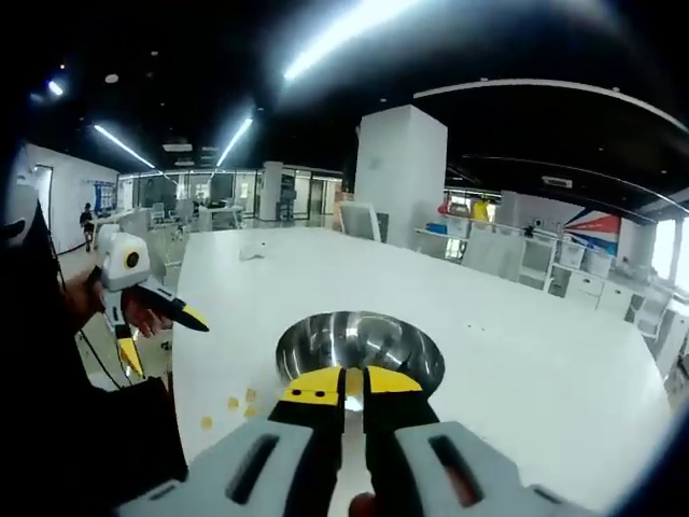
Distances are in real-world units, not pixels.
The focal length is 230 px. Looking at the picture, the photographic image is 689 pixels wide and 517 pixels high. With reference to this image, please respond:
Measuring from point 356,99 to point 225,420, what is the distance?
386.2cm

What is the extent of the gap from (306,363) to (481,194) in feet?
24.330

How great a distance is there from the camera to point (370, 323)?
1.057 ft

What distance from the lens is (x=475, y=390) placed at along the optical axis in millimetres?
277

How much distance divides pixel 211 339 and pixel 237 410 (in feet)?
0.584

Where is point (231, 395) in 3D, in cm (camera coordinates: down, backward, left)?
(18.4, -23.3, 16.6)

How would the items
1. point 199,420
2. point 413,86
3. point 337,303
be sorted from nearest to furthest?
point 199,420, point 337,303, point 413,86

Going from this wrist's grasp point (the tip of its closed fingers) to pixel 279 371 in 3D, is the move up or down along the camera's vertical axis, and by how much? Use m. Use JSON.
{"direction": "down", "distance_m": 0.058}

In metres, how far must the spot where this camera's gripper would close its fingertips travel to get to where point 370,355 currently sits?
0.179

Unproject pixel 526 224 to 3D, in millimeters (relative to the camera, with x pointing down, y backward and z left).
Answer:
(-1170, -5911, -5696)

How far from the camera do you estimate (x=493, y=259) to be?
150.9cm

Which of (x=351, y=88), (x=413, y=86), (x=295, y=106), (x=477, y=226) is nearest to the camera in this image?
(x=477, y=226)

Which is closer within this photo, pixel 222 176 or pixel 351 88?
pixel 351 88

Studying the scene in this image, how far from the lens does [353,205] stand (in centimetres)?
159.7

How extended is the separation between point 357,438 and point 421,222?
3276mm

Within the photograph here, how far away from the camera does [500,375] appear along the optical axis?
0.302m

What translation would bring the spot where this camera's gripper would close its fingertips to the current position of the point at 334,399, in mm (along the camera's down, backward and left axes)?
(-2, 52, 19)

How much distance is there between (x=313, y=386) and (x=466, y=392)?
0.306 meters

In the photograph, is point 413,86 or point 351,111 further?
point 351,111

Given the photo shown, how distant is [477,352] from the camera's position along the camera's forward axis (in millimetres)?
376

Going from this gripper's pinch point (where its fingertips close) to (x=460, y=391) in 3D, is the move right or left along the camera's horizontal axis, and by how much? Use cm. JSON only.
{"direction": "right", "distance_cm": 15.0}

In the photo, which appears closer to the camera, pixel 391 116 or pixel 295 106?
pixel 391 116

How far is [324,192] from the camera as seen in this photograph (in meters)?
6.470

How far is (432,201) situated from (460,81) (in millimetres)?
1915

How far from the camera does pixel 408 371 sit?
248 millimetres

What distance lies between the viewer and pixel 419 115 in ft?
9.071

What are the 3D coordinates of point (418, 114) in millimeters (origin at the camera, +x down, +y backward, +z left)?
(-2119, -2741, -919)
